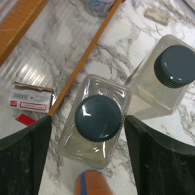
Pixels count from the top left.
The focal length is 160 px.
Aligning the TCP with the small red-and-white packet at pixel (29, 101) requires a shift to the left.
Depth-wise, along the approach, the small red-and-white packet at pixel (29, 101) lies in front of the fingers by 0.088 m.
